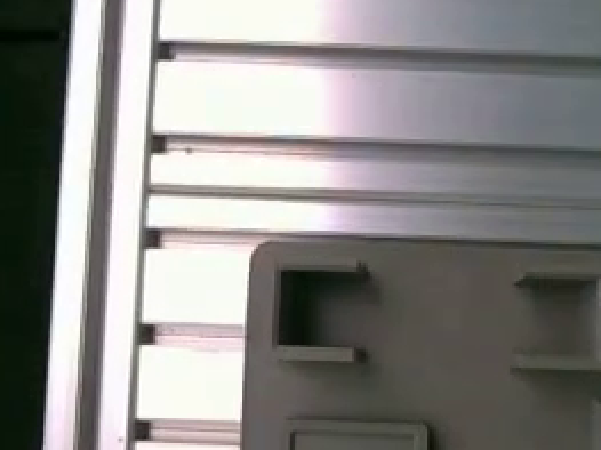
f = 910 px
Check if point (x=115, y=394) is closer to camera than point (x=33, y=277).
A) No
B) Yes
Answer:
B
Along the viewing direction, how far away is point (x=586, y=334)?
A) 336 millimetres
B) 725 millimetres
Answer:
A
how far away is point (x=115, y=394) from the grey moulded holder at (x=497, y=407)
A) 157 millimetres
B) 321 millimetres
Answer:
A
Is the grey moulded holder at (x=497, y=407) in excess of 200 millimetres from the lens?
A) No
B) Yes
Answer:
B
Checking: how far is point (x=487, y=318) from my camera right now?
A) 773 millimetres
B) 79 millimetres
C) 361 millimetres
D) 168 millimetres
Answer:
C
How far is point (x=81, y=444) located from point (x=586, y=334)?
A) 139 millimetres
B) 92 millimetres
C) 210 millimetres
Answer:
C
